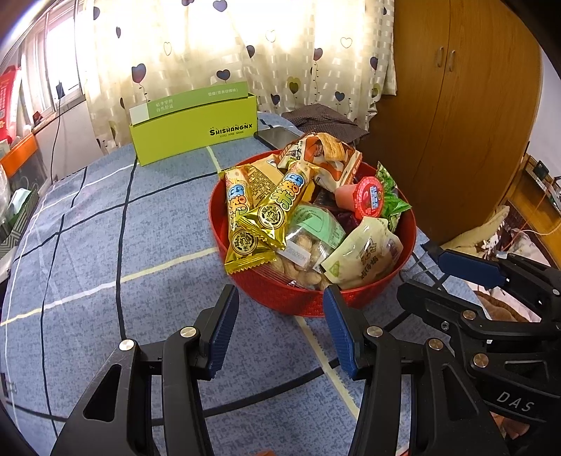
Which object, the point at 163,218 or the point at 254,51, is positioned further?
the point at 254,51

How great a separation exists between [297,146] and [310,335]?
197mm

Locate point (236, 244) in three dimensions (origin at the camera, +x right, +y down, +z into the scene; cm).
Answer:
(-2.9, 0.6, 14.7)

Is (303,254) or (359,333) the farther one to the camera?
(303,254)

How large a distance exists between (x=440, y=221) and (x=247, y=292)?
938mm

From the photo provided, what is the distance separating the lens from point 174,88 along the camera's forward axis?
497 mm

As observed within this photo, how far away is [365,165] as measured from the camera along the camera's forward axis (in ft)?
0.832

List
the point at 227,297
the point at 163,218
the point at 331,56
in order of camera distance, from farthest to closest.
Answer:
the point at 331,56
the point at 163,218
the point at 227,297

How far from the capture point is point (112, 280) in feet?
0.623

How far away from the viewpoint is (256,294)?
172 mm

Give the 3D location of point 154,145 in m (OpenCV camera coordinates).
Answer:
(-0.246, -0.177, 0.346)

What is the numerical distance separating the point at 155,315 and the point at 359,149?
1163 mm

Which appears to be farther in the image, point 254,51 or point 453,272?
point 254,51

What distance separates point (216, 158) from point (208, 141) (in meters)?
0.070

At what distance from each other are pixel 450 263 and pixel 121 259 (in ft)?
1.086

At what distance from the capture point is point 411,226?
0.613ft

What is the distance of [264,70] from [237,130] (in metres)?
0.418

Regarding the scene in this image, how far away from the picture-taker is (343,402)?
124 millimetres

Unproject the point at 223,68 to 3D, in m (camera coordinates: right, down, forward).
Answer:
(-0.178, -0.532, 0.520)

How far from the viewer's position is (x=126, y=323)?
0.160 metres

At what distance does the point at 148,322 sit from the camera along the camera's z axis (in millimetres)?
165

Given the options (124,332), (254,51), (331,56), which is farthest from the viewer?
(331,56)

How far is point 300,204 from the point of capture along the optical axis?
0.183 meters
